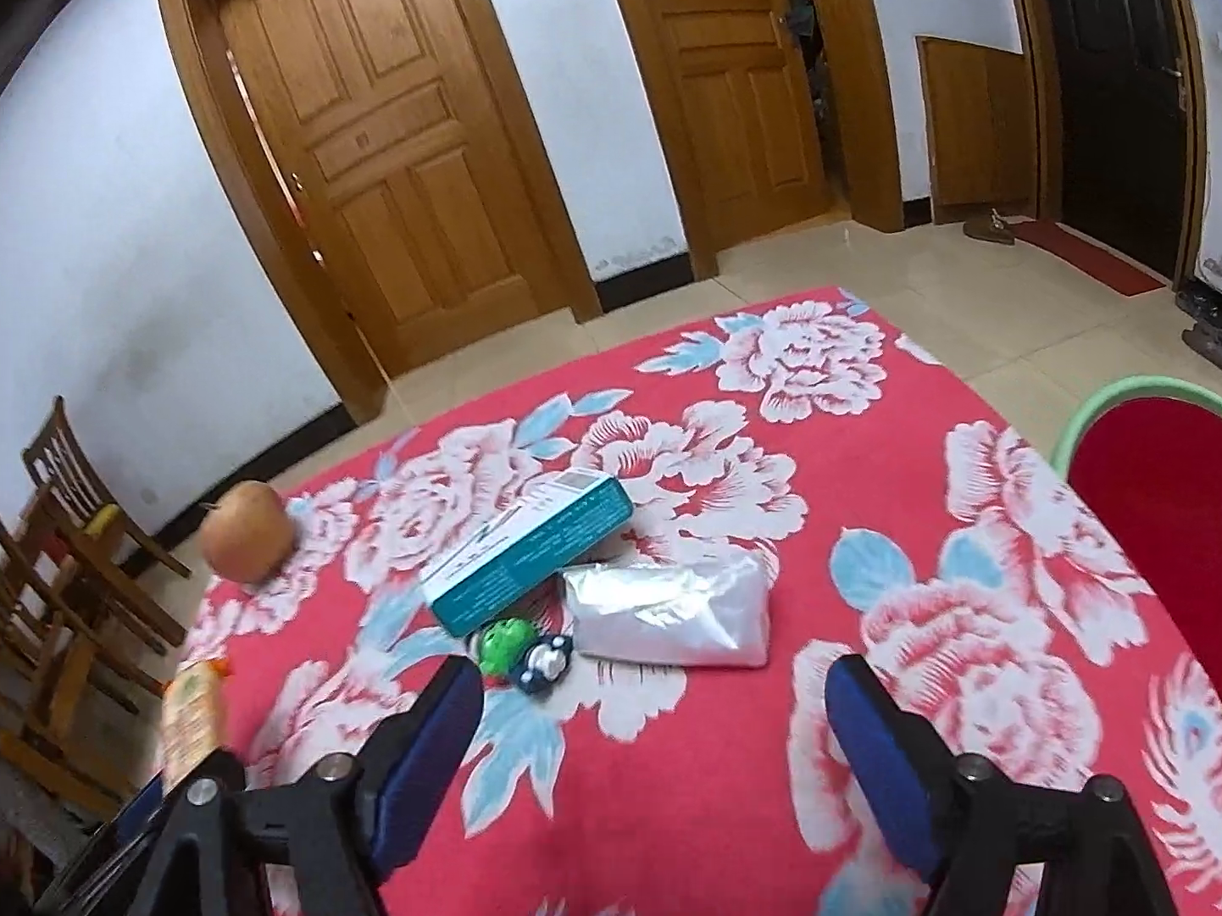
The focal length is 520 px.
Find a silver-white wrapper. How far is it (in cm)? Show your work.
Pixel: (670, 613)
Edge pixels: (567, 609), (768, 609)
Size in pixels = 768 - 567 = 201 px
Actual size: about 6.7 cm
Depth = focal length * actual size / size in pixels = 520 * 6.7 / 201 = 17.3 cm
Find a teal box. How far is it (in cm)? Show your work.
Pixel: (530, 557)
Edge pixels: (432, 610), (616, 479)
Size in pixels = sqrt((616 - 432)^2 + (610 - 479)^2) = 226 px
Actual size: about 8.7 cm
Depth = focal length * actual size / size in pixels = 520 * 8.7 / 226 = 20.0 cm
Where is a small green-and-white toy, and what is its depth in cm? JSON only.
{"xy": [524, 652], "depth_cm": 18.4}
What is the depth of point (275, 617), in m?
0.26
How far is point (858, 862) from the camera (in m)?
0.12
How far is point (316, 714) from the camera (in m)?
0.20
